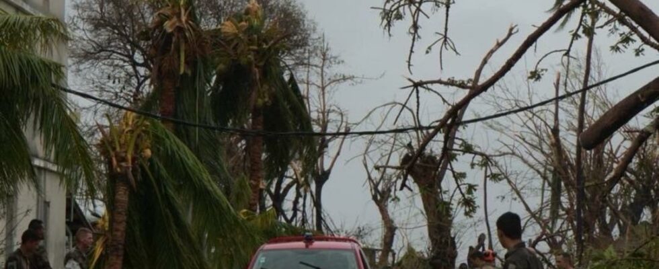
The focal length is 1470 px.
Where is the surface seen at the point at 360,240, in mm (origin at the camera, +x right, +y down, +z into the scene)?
(867, 2938, 40781)

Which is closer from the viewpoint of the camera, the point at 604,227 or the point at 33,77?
the point at 33,77

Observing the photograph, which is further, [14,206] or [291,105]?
[291,105]

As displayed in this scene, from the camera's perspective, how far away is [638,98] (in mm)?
12273

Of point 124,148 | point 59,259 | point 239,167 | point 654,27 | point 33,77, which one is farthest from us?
point 239,167

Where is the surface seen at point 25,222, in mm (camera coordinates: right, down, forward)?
(-5617, 1636, 27203)

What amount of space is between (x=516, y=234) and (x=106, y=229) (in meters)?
13.6

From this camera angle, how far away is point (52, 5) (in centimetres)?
3058

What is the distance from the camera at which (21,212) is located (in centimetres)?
2605

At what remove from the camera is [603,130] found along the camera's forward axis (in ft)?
40.7

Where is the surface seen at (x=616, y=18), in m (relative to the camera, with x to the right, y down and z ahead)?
(2.92, -1.18, 14.95)

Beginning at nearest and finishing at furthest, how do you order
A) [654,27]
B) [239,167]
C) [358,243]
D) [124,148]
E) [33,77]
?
[654,27] < [33,77] < [358,243] < [124,148] < [239,167]

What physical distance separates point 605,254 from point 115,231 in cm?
939

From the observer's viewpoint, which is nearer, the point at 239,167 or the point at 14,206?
the point at 14,206

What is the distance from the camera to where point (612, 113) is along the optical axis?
12383 millimetres

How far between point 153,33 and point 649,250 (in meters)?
15.8

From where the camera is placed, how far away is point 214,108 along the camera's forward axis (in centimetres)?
3269

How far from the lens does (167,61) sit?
1097 inches

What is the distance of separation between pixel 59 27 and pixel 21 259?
2637mm

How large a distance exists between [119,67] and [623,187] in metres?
20.8

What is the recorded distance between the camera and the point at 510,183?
34656 mm

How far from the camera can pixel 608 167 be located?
32844mm

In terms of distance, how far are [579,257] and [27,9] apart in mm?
12526
